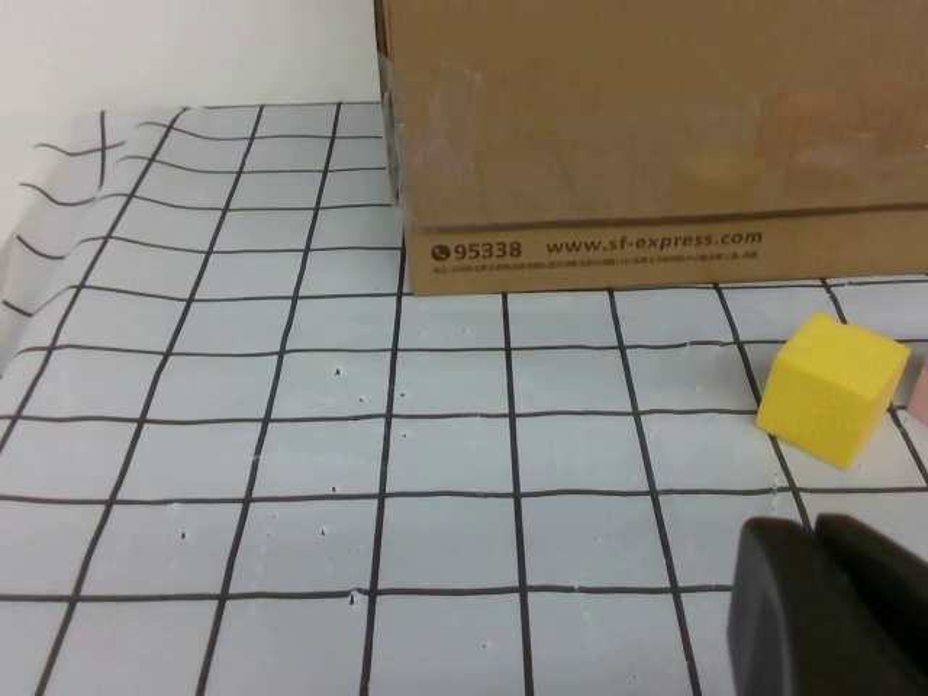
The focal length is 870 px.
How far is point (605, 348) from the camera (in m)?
0.382
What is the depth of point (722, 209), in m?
0.383
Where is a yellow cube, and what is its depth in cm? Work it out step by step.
Pixel: (833, 393)
Opposite edges: (799, 449), (860, 327)
Size in the image = √((860 − 799)² + (449 − 327)²) = 136 px
True size ≈ 5.0 cm
Depth = focal length × true size / size in the image = 870 × 5.0 / 136 = 32.0 cm
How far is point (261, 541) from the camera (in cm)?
30.9
